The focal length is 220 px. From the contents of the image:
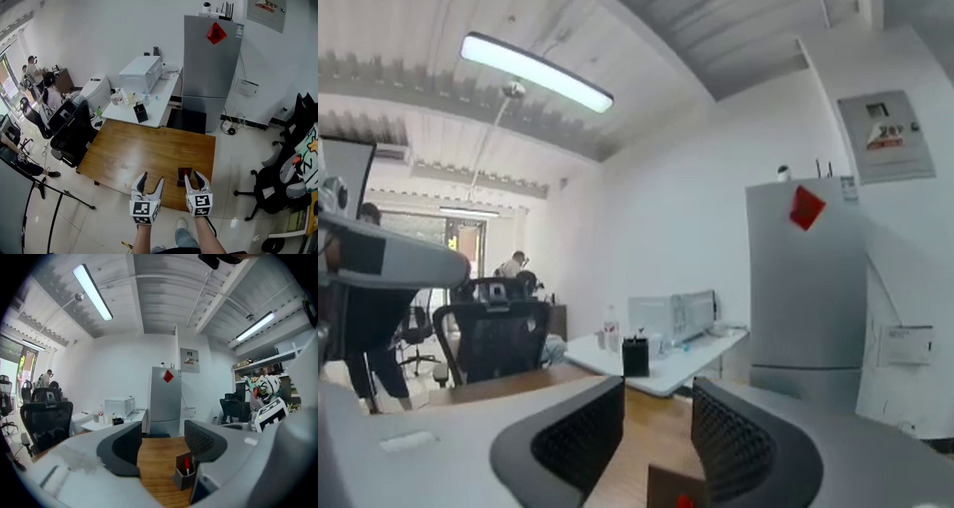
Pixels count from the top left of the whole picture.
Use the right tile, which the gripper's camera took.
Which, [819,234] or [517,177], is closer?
[819,234]

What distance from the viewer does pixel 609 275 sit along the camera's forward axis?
8.465 ft

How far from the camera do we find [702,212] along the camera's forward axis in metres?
1.76

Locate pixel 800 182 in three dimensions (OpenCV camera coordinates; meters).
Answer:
(0.705, -0.324, 0.803)

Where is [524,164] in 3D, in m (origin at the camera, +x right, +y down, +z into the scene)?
(-1.758, -1.404, 3.243)

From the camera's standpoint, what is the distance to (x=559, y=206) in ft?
12.19

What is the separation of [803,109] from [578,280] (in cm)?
309.1

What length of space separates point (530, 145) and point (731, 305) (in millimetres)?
3078

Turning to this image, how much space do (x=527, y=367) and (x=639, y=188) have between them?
1.95 metres

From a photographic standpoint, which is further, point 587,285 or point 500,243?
point 500,243

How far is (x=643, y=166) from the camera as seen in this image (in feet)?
7.62

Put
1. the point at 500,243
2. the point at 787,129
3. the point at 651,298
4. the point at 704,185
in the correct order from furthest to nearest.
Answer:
1. the point at 500,243
2. the point at 704,185
3. the point at 787,129
4. the point at 651,298

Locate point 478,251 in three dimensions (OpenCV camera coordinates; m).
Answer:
(-3.653, -0.099, 4.659)

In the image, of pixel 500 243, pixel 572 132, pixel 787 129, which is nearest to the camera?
pixel 787 129

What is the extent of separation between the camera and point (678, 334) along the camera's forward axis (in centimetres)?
98.8

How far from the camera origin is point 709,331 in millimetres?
1200

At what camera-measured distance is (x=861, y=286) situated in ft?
2.07

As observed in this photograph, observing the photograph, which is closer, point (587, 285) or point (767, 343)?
point (767, 343)

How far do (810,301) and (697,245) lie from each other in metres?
1.08

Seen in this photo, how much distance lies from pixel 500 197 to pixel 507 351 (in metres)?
4.49

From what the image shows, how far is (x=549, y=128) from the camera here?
243.3 centimetres

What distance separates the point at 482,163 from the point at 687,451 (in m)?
4.08

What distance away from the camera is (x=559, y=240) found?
11.831ft
